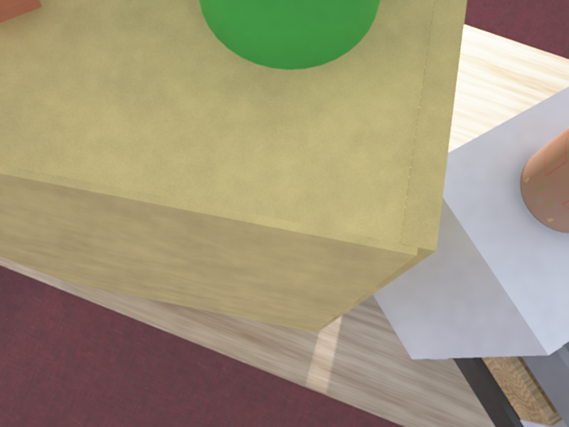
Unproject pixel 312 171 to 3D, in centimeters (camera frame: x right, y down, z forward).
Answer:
(1.3, -1.9, 24.2)

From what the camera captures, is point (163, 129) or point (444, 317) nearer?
point (163, 129)

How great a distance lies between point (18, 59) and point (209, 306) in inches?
20.28

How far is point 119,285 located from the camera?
693 millimetres

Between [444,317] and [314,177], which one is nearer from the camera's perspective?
[314,177]

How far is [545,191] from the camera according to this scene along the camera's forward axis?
40.2 cm

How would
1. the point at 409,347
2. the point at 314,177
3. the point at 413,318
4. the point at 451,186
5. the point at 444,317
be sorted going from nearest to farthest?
the point at 314,177, the point at 451,186, the point at 444,317, the point at 413,318, the point at 409,347

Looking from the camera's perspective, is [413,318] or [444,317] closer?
[444,317]

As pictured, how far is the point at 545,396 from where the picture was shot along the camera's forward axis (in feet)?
1.907

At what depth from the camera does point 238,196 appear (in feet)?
0.780

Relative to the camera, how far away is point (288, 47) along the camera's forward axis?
0.777ft

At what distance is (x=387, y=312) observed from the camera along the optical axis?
2.621ft

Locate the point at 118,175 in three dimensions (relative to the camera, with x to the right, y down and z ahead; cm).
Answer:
(-7.4, -1.7, 23.9)

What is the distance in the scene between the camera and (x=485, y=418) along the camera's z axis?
0.785 metres

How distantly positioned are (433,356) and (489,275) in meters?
0.295

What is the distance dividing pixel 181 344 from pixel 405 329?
3.509 feet

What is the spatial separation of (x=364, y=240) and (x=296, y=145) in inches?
2.08

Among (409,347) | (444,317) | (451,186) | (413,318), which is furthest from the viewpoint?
(409,347)

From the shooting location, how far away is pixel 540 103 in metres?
0.463

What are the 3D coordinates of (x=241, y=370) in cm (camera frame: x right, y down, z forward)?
(-13.2, 48.1, 165.6)

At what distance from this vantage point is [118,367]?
1.650 m

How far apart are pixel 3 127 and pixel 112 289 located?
570 mm

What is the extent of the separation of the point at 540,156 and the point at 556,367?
18.0 centimetres
